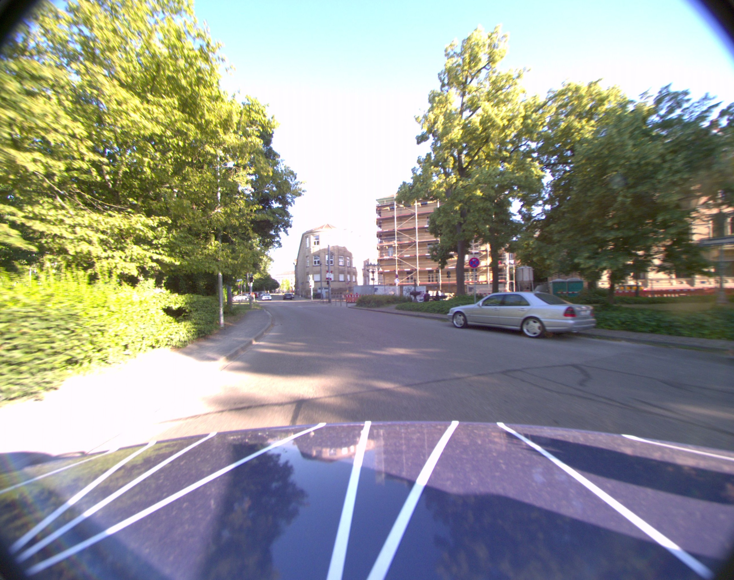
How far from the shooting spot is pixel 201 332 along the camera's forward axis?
775 centimetres

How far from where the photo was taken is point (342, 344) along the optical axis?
7.97 m

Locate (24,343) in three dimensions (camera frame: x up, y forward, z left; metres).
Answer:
(-0.71, 3.62, 4.83)

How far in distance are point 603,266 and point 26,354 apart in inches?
514

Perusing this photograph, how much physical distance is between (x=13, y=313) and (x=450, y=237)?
688 inches

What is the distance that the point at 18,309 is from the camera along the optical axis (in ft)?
12.3

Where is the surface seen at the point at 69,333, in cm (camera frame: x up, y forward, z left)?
(-65, 409, 474)

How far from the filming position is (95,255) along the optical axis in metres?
5.88

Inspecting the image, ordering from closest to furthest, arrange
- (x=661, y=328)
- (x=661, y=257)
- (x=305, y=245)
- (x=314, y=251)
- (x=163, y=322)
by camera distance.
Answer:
(x=163, y=322) < (x=661, y=328) < (x=661, y=257) < (x=314, y=251) < (x=305, y=245)

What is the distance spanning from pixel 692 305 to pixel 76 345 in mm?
26068

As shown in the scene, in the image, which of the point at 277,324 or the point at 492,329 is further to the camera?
the point at 277,324

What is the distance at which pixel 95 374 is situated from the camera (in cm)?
482

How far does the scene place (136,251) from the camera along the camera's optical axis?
23.9ft

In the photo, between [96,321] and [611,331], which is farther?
[611,331]

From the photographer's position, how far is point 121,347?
203 inches

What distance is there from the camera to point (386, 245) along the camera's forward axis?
39.4 m

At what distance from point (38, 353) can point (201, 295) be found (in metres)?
8.80

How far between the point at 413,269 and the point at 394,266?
3.29 meters

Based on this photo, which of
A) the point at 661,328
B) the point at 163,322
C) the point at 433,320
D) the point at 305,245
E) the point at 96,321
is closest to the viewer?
the point at 96,321

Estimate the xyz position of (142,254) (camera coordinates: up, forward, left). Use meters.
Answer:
(1.10, 7.39, 6.47)

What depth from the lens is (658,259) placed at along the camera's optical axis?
8.32m

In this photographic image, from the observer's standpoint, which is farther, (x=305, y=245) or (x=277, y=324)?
(x=305, y=245)

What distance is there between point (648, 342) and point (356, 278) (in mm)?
62329
